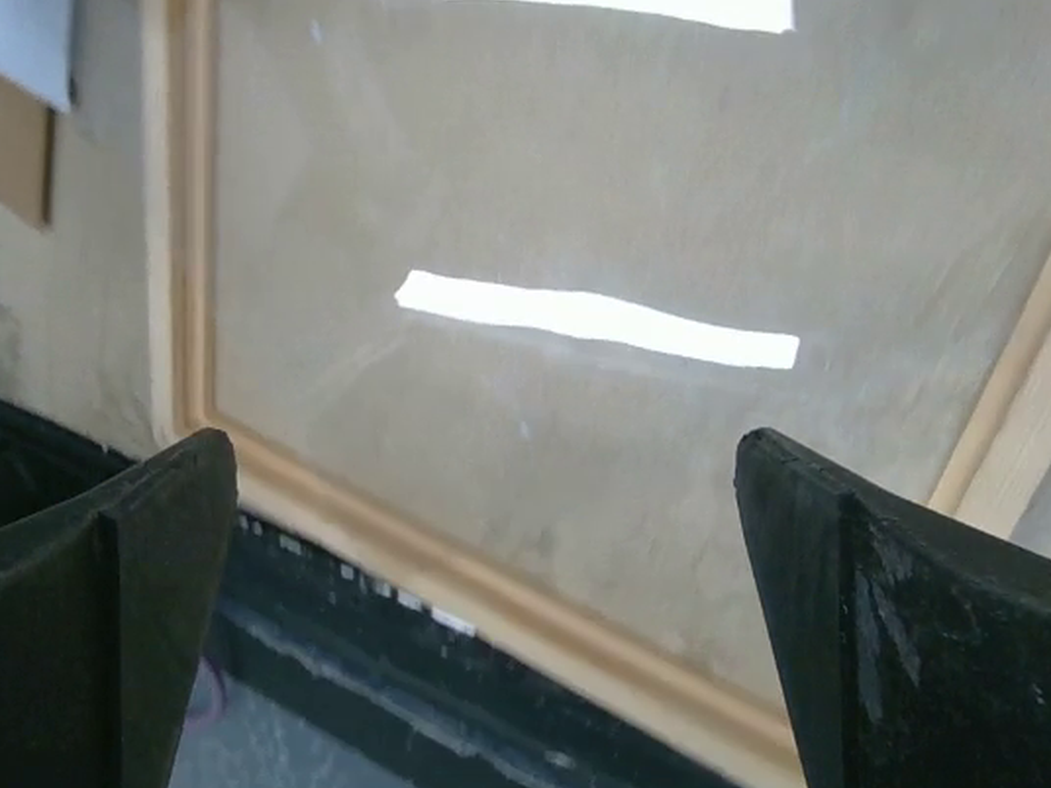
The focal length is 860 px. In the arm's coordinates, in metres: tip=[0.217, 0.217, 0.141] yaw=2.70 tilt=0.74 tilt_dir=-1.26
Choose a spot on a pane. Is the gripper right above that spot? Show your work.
Pane: at (718, 98)
Where the gripper would land: (733, 262)
Offset right in the image ≈ -0.008 m
Offset up in the image ≈ 0.048 m
Image right, in the arm's axes = (cos(yaw), sin(yaw)) = (cos(2.70), sin(2.70)) = (-0.904, 0.427)
Image up, in the arm's axes = (-sin(yaw), cos(yaw)) = (-0.427, -0.904)
Move = offset right × image right + offset up × image up = -0.008 × (-0.904, 0.427) + 0.048 × (-0.427, -0.904) = (-0.013, -0.047) m
Goal = tip + move = (0.217, 0.217) + (-0.013, -0.047) = (0.204, 0.170) m
Distance to move = √((-0.013)² + (-0.047)²) = 0.049 m
Lined up (within 0.02 m)? 0.049 ≥ 0.02, so no
